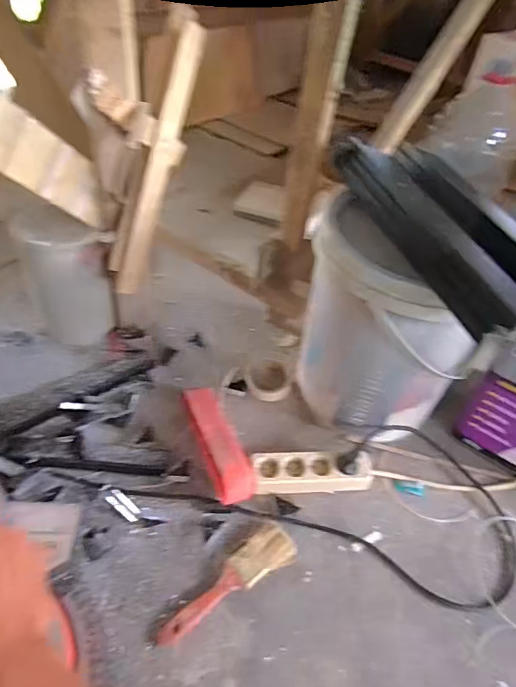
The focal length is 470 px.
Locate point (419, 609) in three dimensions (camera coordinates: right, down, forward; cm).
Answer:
(22.7, 37.4, 66.4)

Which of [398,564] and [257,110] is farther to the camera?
[257,110]

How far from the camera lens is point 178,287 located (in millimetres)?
1122

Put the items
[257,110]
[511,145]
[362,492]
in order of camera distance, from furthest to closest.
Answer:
1. [257,110]
2. [511,145]
3. [362,492]

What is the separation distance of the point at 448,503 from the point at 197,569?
1.403ft

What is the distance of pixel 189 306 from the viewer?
44.64 inches

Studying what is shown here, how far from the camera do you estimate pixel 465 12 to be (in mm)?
865

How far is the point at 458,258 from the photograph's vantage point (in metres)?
0.55

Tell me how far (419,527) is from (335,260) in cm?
44.9

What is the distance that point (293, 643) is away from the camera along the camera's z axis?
624 millimetres

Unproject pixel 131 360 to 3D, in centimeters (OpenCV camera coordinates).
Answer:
(-25.3, 3.3, 94.6)

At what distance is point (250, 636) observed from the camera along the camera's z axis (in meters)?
0.62

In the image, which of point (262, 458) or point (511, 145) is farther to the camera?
point (511, 145)

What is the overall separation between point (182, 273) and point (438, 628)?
0.84 meters

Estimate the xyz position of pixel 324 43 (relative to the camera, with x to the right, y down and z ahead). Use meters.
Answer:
(0.096, -0.434, 0.684)

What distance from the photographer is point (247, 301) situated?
1.14m

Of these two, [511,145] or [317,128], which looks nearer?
[317,128]

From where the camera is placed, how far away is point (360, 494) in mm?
792

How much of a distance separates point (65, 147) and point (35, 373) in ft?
1.55

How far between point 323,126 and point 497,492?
0.70 meters

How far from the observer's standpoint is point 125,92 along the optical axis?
26.74 inches

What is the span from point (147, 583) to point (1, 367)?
50.8 cm

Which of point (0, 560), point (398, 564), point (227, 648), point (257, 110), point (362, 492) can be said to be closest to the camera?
point (0, 560)
